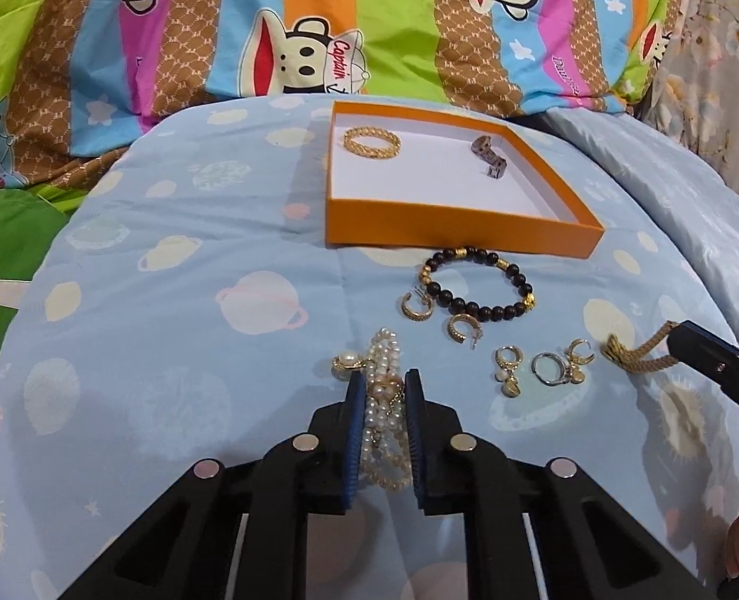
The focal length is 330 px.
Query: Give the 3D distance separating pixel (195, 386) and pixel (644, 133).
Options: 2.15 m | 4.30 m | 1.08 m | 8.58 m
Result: 1.08 m
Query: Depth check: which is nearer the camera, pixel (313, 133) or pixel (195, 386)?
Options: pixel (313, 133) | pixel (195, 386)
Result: pixel (195, 386)
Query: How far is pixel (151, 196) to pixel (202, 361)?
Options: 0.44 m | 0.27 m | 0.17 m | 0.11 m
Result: 0.17 m
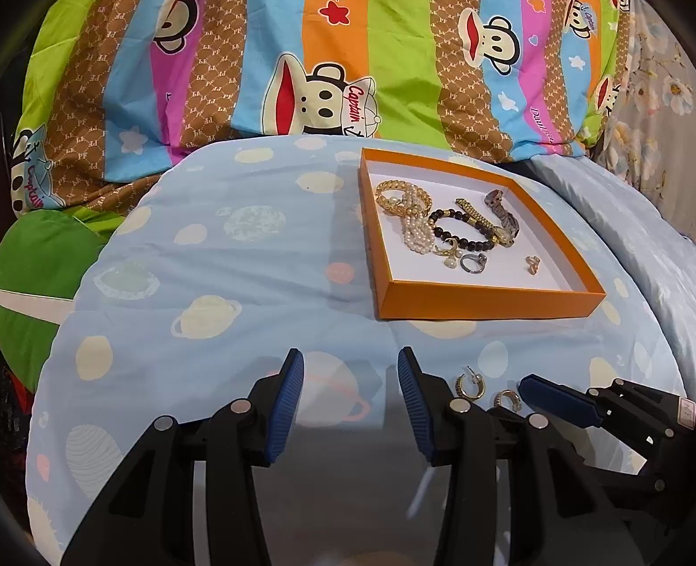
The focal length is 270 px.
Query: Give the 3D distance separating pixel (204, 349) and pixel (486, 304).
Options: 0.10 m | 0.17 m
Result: 0.17 m
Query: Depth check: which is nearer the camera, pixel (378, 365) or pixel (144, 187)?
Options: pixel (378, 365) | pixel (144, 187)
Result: pixel (378, 365)
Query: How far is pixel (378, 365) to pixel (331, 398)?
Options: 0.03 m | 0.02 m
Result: 0.03 m
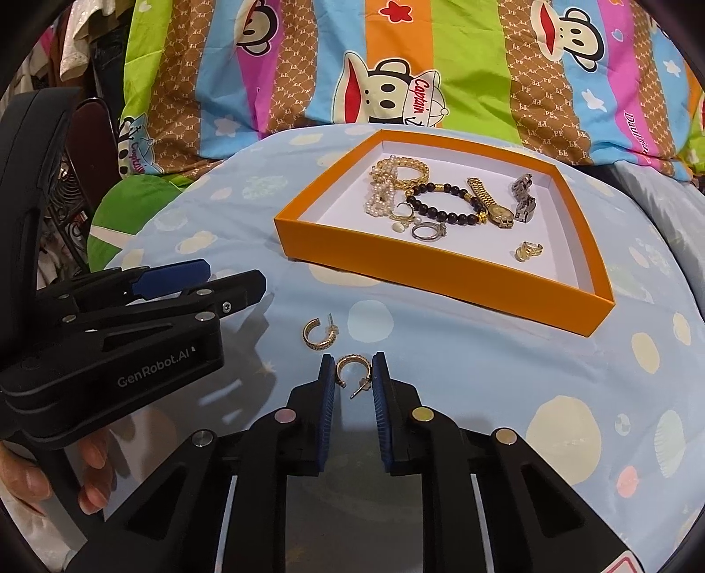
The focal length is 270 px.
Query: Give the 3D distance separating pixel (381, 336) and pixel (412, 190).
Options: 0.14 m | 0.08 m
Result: 0.14 m
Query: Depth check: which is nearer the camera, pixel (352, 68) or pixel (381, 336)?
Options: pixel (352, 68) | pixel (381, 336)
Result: pixel (381, 336)
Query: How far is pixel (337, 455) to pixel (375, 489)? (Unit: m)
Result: 0.02 m
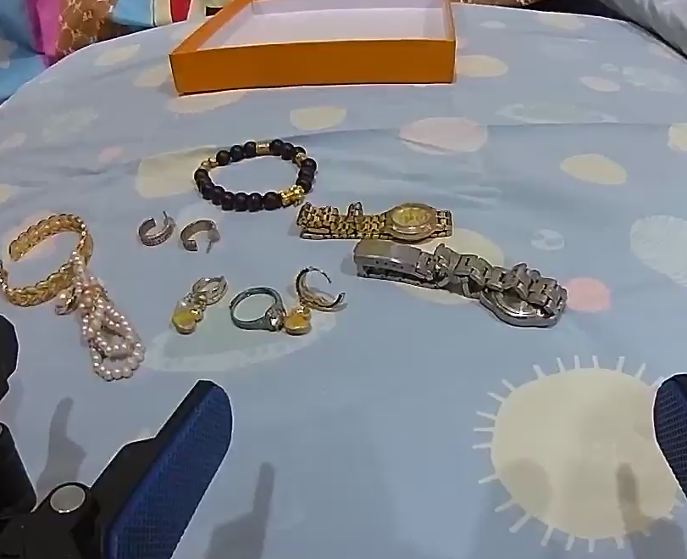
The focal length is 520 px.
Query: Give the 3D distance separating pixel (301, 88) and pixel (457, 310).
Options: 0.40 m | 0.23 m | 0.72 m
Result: 0.23 m
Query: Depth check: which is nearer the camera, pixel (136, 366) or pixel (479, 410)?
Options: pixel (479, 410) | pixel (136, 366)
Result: pixel (479, 410)
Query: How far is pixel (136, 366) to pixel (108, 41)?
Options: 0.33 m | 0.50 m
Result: 0.50 m
